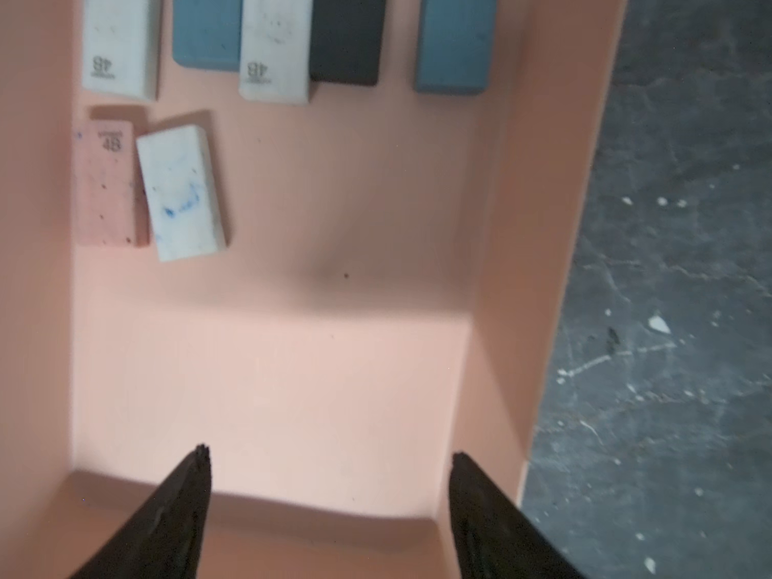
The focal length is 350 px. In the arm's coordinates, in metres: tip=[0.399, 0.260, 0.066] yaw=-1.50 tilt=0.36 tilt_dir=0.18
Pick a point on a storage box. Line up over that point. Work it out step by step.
Storage box: at (286, 368)
Spot straight below the gripper: (342, 384)
Error right in the image ≈ -0.024 m
Error up in the image ≈ 0.006 m
Image right, in the arm's axes = (cos(yaw), sin(yaw)) = (cos(-1.50), sin(-1.50)) = (0.071, -0.997)
Image up, in the arm's axes = (-sin(yaw), cos(yaw)) = (0.997, 0.071)
Move = error right * image right + error up * image up = -0.024 * (0.071, -0.997) + 0.006 * (0.997, 0.071) = (0.004, 0.024) m
Goal = tip + move = (0.399, 0.260) + (0.004, 0.024) = (0.403, 0.284) m
Length of the move = sqrt(0.004^2 + 0.024^2) = 0.024 m
Already lined up (within 0.02 m)? 0.024 >= 0.02, so no
